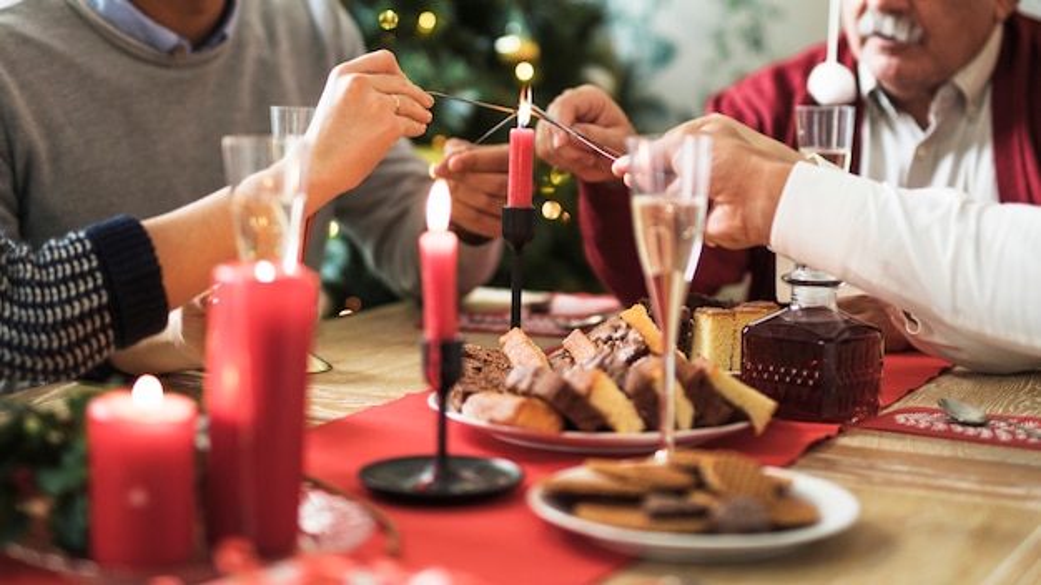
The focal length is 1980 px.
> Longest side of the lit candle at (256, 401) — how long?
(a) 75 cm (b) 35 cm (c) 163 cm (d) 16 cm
d
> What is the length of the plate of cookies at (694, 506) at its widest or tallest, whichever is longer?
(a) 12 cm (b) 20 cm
b
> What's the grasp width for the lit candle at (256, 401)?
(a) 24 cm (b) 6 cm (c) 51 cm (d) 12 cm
b
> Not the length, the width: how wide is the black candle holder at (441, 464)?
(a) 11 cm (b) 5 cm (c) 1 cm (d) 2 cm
a
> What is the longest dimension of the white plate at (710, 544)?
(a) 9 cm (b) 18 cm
b
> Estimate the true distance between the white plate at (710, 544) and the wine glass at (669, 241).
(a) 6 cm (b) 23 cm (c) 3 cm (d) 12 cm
b
